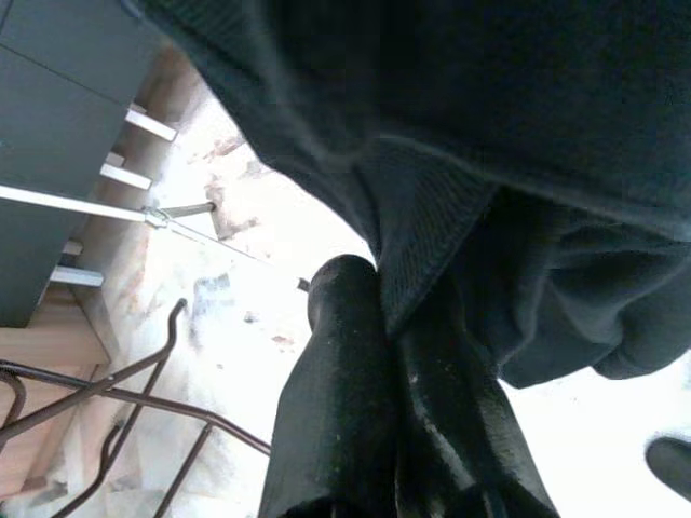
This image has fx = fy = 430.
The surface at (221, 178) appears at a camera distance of 115.0 centimeters.
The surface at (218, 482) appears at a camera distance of 98.6 centimeters.
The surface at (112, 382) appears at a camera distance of 78.8 centimeters.
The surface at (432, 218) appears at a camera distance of 6.2 centimeters.
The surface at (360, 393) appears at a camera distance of 5.7 centimeters.
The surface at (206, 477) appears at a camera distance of 100.9 centimeters.
